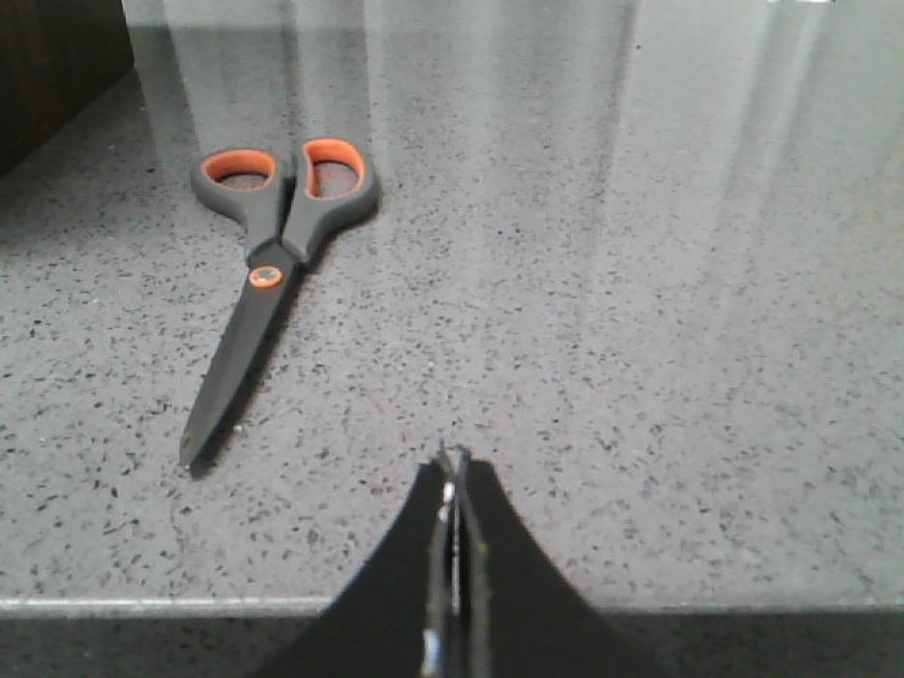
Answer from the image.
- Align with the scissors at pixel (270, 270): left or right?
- I'm going with left.
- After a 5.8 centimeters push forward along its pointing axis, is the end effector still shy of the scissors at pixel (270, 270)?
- yes
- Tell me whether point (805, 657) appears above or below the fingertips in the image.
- Point (805, 657) appears below the fingertips in the image.
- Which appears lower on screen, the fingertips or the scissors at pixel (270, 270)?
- The fingertips are lower in the shot.
